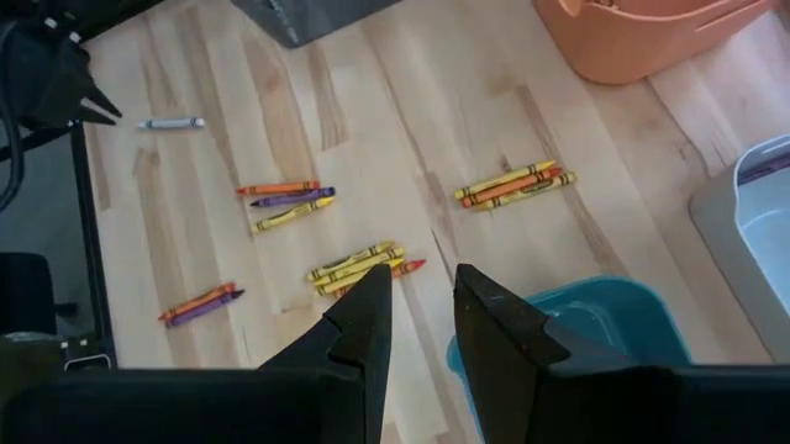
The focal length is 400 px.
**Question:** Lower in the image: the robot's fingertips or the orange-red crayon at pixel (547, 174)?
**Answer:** the robot's fingertips

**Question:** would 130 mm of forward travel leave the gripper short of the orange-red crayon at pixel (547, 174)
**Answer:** yes

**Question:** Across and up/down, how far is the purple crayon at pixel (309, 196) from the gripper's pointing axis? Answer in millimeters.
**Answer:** 95 left, 64 down

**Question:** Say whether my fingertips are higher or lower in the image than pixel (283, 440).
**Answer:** higher

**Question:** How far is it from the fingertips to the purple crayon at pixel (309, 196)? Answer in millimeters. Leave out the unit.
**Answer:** 310

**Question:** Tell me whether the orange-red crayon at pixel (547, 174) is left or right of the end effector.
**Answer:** right

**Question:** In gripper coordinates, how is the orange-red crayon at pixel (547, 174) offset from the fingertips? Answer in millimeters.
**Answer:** 125 right, 31 down, 247 forward

